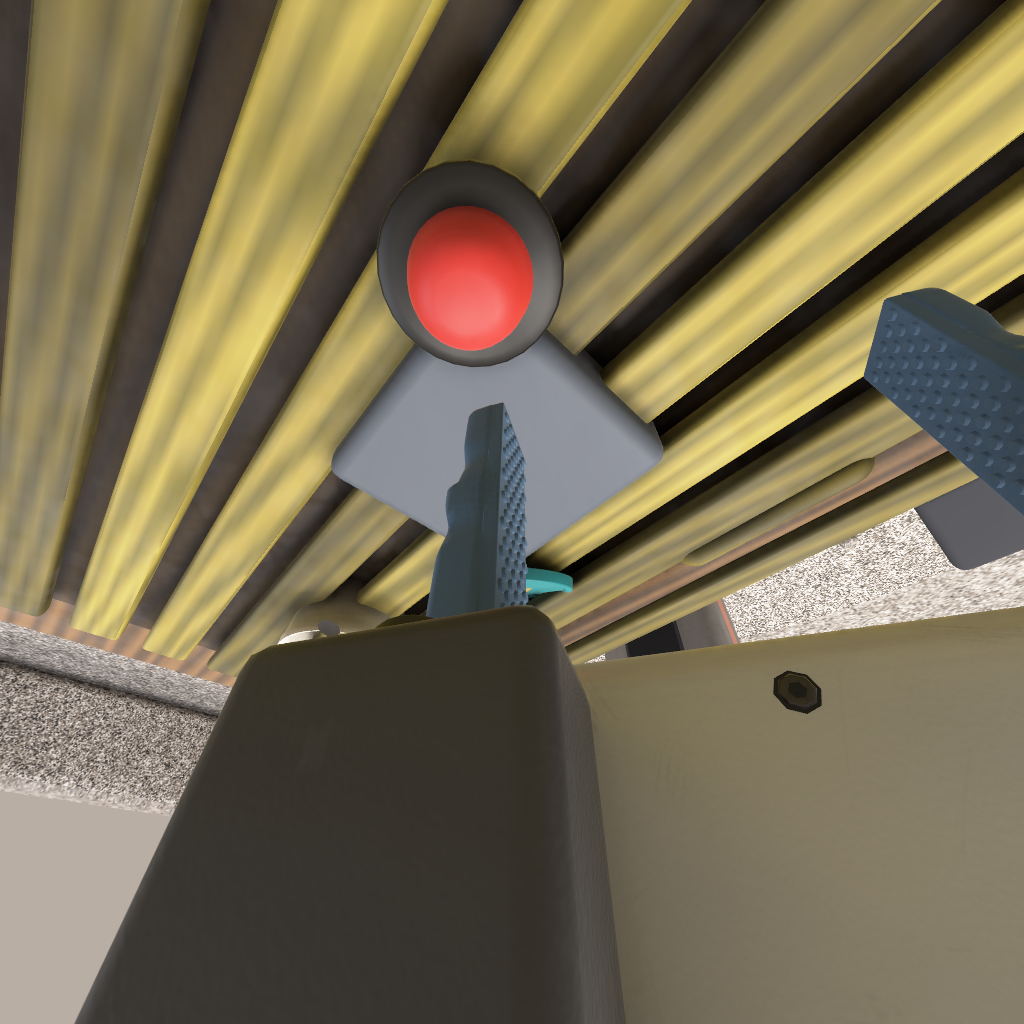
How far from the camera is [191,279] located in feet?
0.633

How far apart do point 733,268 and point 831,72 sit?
61 millimetres

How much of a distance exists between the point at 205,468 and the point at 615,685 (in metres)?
0.302

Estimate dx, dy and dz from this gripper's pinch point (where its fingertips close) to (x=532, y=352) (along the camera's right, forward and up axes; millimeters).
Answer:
(8, 63, 47)

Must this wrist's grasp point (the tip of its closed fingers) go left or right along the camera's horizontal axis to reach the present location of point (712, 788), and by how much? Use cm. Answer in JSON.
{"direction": "right", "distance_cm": 1.8}

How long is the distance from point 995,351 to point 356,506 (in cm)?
28.3

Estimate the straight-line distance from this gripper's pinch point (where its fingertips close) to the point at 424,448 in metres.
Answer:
0.111

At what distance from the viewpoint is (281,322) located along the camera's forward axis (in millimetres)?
211

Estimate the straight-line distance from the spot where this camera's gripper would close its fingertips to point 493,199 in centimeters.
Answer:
8.3

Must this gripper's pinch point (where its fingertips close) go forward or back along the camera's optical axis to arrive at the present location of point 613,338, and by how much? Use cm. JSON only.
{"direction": "forward", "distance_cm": 9.8}

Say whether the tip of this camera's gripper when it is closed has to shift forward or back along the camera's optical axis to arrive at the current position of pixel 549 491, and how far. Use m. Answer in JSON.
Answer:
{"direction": "forward", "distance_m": 0.119}

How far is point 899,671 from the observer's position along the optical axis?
4.4 centimetres

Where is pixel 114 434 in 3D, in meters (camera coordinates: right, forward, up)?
(-0.253, 0.279, 0.049)

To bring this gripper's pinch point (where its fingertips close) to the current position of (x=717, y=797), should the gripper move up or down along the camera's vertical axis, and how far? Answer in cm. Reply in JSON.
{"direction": "down", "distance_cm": 5.2}

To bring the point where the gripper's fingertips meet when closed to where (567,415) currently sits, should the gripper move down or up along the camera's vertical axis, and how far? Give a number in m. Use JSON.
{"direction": "up", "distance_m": 0.023}

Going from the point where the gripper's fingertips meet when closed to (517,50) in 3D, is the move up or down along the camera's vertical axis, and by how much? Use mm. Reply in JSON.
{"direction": "up", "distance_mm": 126}

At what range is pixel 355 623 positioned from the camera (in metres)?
0.349

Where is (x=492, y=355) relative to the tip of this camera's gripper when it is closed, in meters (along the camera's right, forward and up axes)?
(-0.010, 0.053, 0.042)

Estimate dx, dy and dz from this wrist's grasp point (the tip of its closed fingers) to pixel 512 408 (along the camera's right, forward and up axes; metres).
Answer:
(-0.001, 0.082, 0.026)

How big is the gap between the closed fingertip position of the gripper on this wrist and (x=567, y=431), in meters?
0.096
